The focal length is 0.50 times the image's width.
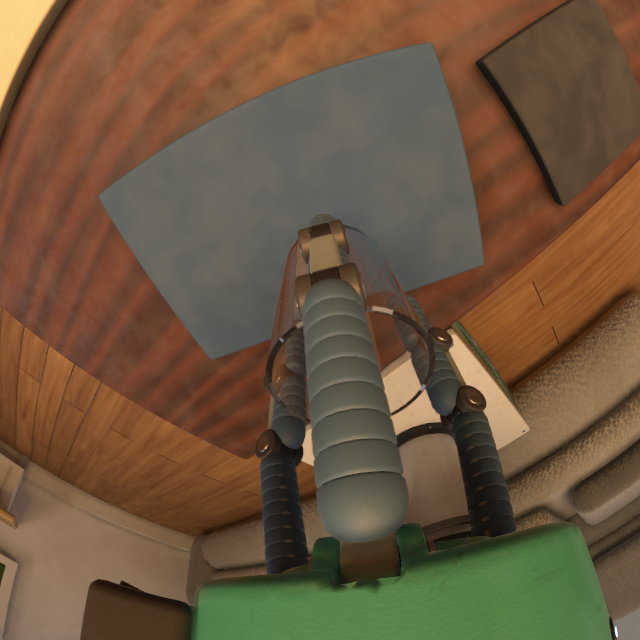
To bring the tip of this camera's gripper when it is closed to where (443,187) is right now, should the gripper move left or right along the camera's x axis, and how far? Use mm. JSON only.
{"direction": "right", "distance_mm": 95}

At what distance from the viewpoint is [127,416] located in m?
1.14

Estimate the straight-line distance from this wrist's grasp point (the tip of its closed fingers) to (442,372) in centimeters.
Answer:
6.7

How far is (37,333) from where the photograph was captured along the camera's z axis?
0.35 m

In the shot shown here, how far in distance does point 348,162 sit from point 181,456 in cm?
148.7

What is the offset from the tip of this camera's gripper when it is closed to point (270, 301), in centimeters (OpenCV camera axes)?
(-6.1, -0.8, 13.6)

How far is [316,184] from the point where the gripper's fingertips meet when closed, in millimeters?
125

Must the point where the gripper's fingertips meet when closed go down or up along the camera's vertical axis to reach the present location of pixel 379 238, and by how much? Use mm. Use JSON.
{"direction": "up", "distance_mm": 63}

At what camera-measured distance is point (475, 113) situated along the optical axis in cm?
23.0

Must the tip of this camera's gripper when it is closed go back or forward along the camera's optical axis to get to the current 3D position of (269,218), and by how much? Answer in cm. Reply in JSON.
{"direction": "forward", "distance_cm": 8.7}

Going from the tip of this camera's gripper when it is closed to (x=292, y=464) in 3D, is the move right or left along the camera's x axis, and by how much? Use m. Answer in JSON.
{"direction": "left", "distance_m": 0.025}

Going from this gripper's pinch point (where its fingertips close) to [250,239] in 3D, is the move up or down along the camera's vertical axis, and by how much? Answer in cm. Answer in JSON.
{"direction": "up", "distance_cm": 6.1}

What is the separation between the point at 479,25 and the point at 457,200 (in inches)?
7.02

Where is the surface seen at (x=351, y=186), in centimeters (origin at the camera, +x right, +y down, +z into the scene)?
(2.6, -11.0, 24.9)

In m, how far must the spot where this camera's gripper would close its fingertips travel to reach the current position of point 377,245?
0.13

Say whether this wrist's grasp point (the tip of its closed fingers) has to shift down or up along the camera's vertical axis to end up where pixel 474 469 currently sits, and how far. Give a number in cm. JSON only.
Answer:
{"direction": "down", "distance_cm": 6.3}

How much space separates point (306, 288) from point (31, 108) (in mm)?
378

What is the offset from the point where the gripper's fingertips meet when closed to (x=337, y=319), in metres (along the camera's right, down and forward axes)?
(-0.009, 0.009, -0.105)

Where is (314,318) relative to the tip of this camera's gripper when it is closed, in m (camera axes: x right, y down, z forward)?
(-0.014, 0.009, -0.102)

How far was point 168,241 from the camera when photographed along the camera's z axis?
26.7 cm
